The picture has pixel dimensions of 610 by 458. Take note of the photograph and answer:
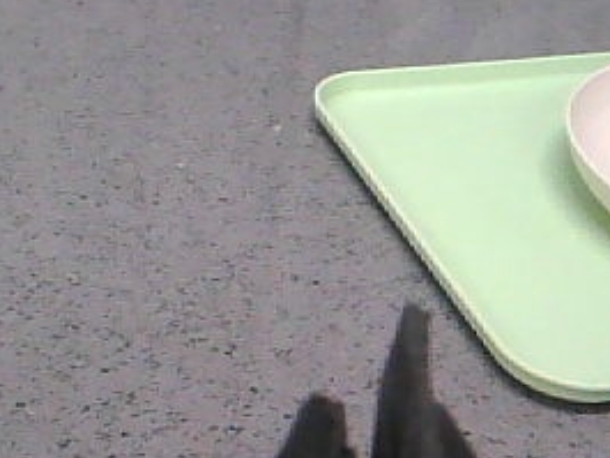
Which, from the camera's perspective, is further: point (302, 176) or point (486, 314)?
point (302, 176)

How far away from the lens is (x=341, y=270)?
0.47 m

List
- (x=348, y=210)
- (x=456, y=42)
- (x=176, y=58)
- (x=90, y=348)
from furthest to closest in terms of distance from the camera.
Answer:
(x=456, y=42), (x=176, y=58), (x=348, y=210), (x=90, y=348)

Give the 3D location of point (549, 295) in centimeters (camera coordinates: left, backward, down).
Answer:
(-10.1, -46.0, 2.8)

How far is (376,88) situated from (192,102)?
99 millimetres

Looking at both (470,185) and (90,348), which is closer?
(90,348)

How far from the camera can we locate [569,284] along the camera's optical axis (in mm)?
468

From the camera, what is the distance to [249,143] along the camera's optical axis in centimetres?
56.0

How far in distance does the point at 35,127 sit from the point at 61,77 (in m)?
0.06

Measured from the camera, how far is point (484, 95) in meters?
0.62

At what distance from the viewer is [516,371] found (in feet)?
1.35

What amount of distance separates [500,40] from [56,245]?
1.120 ft

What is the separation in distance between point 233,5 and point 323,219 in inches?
10.12

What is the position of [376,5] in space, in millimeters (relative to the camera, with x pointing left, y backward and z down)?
(-47, -736, -146)

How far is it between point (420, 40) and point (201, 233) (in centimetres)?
26.0

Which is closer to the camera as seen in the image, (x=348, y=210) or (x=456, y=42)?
(x=348, y=210)

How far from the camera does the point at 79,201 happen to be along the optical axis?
505mm

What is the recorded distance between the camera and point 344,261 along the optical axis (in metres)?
0.48

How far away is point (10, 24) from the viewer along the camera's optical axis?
0.66 m

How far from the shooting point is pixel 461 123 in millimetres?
590

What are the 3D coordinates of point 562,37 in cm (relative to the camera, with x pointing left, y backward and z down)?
(-16.5, -71.2, -12.2)

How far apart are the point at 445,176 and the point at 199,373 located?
0.18 meters

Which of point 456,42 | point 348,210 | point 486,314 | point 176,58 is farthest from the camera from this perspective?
point 456,42
